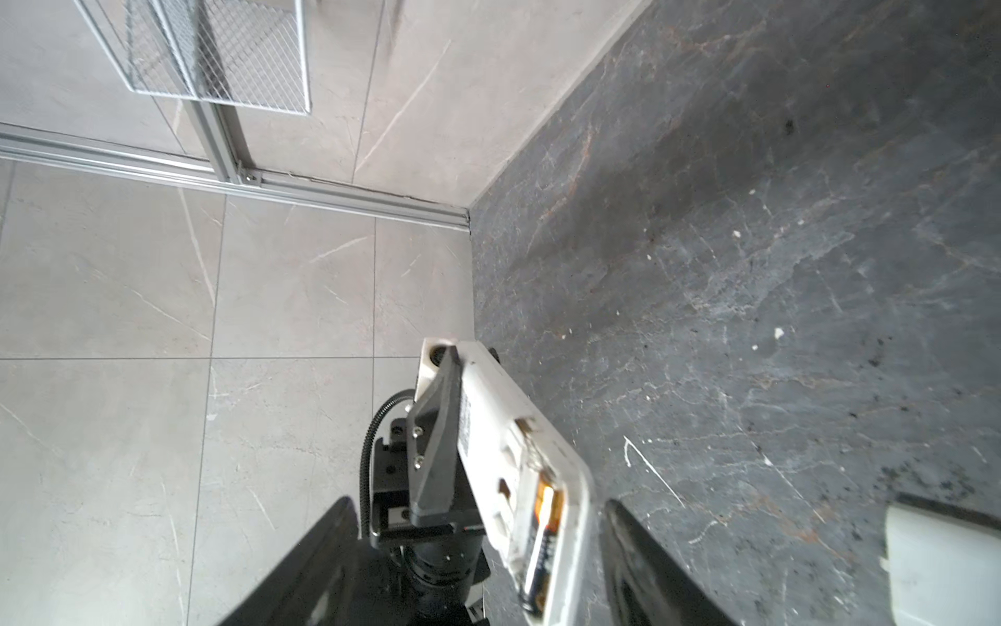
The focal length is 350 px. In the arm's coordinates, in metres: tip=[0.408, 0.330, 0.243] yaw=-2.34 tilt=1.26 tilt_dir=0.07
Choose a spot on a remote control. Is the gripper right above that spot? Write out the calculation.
Remote control: pixel (515, 450)
Where the gripper would land: (537, 504)
Offset right in the picture ≈ -0.016 m
Offset up in the picture ≈ 0.012 m
Picture right, in the arm's axes = (cos(yaw), sin(yaw)) = (cos(-2.34), sin(-2.34)) = (-0.696, -0.718)
Picture up, in the arm's axes = (-sin(yaw), cos(yaw)) = (0.718, -0.696)
Move = offset right × picture right + offset up × picture up = -0.016 × (-0.696, -0.718) + 0.012 × (0.718, -0.696) = (0.020, 0.003) m
Target = tip + move = (0.408, 0.330) + (0.020, 0.003) = (0.428, 0.333) m
Length of the move = √(0.020² + 0.003²) = 0.02022 m
Lined up (within 0.02 m)? 0.02022 ≥ 0.02, so no
